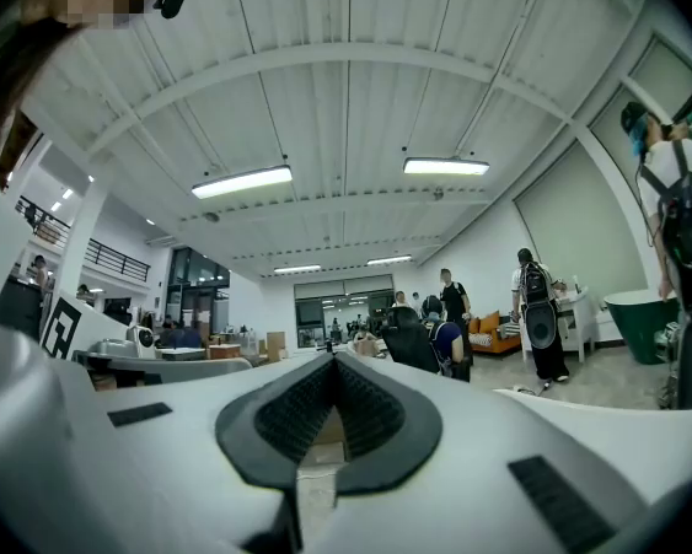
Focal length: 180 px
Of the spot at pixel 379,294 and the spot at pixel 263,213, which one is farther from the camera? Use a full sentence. Between the spot at pixel 263,213 and the spot at pixel 379,294, the greater distance from the camera belongs to the spot at pixel 379,294.
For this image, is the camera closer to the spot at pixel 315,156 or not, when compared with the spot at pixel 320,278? yes
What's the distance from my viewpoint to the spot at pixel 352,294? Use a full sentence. The distance from the camera to the spot at pixel 352,294 is 5.43 m.
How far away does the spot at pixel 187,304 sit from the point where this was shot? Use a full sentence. In this image, the depth of the spot at pixel 187,304 is roughly 5.62 m.
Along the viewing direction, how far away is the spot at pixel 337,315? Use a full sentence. The distance between the lens and the spot at pixel 337,315 is 5.52 m.
